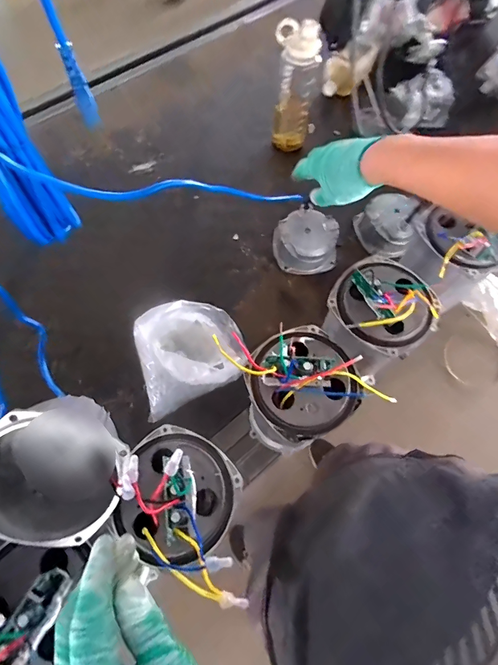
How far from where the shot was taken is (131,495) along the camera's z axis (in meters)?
0.329

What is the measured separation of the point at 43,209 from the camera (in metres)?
0.368

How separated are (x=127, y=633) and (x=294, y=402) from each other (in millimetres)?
262

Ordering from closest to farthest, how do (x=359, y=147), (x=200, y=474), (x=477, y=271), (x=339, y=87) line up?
(x=200, y=474) → (x=359, y=147) → (x=477, y=271) → (x=339, y=87)

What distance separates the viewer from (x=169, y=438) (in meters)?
0.411

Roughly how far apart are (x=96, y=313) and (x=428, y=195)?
66.5 centimetres

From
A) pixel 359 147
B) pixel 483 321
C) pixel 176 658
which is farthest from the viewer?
pixel 483 321

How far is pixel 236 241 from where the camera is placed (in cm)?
80.1

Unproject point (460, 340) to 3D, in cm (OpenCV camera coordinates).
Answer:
(100.9, 3.7, 169.0)

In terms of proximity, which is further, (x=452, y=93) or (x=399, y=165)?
(x=452, y=93)

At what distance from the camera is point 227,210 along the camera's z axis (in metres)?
0.785

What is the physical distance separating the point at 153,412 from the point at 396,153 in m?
0.541

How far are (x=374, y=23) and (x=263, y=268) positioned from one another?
2.906 ft

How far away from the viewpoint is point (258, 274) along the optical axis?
2.509 feet

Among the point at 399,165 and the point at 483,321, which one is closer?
the point at 399,165

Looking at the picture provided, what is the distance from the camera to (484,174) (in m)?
0.339

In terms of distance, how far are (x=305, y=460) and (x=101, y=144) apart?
1228 millimetres

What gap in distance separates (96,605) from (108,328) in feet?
2.105

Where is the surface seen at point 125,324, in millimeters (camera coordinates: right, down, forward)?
(-285, -19, 814)

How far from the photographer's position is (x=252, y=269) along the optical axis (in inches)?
30.06

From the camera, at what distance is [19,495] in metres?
0.374

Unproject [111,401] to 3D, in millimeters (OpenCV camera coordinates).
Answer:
(-248, 124, 638)

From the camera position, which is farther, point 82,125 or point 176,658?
point 82,125
